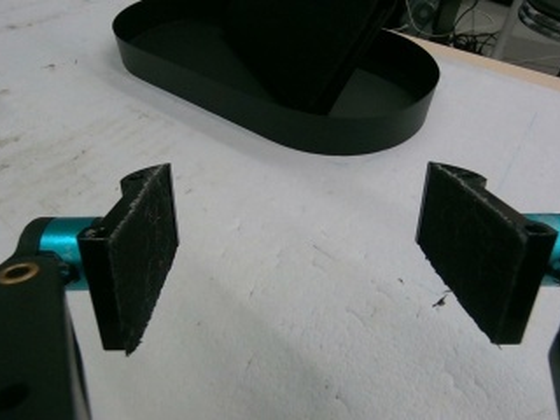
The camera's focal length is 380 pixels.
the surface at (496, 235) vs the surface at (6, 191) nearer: The surface at (496, 235)
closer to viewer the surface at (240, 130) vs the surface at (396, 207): The surface at (396, 207)
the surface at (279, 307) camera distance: 18 centimeters
